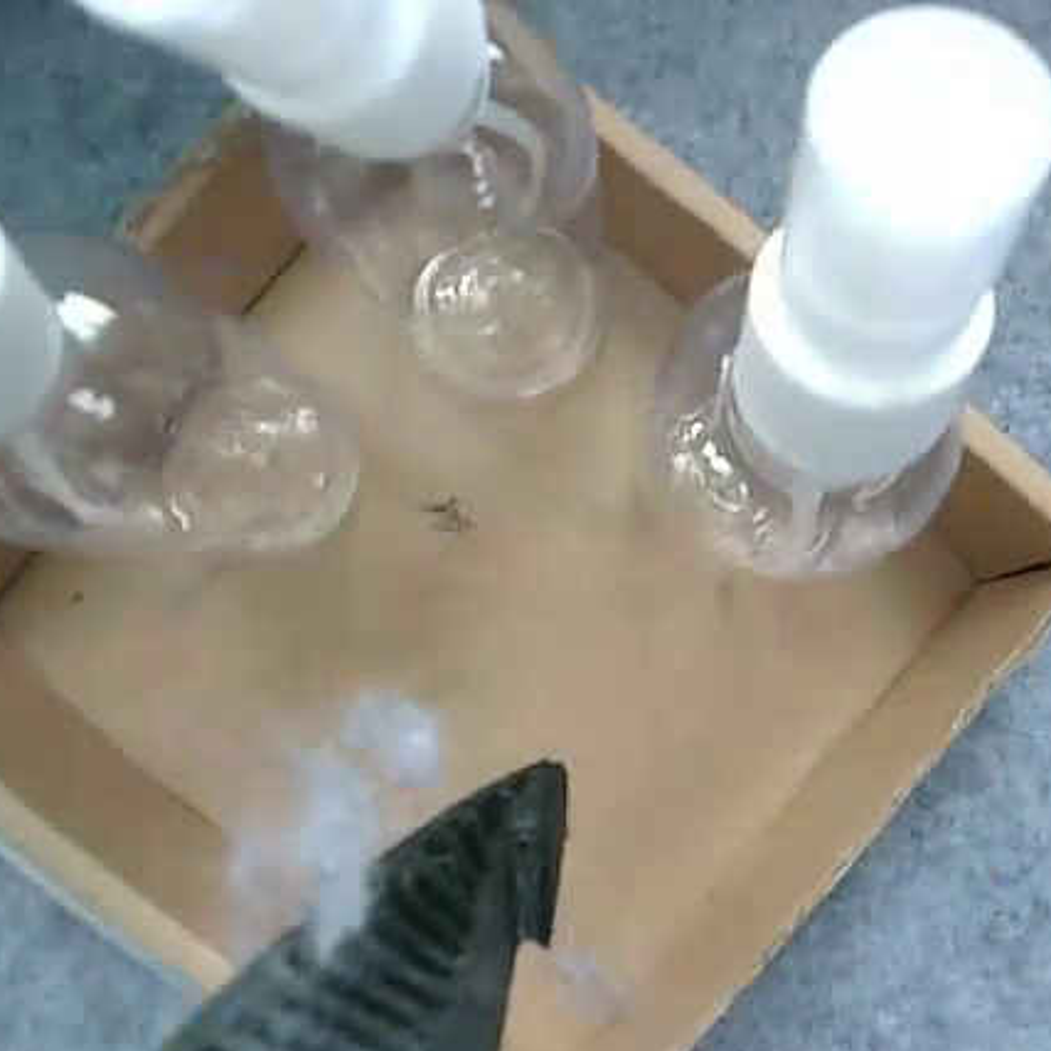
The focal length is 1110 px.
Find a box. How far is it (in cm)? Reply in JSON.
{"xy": [742, 724], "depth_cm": 22.3}
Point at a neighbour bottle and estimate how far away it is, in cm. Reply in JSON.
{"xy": [52, 395], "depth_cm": 11.9}
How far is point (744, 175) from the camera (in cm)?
22.5
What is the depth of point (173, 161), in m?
0.22
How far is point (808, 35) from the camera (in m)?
0.23
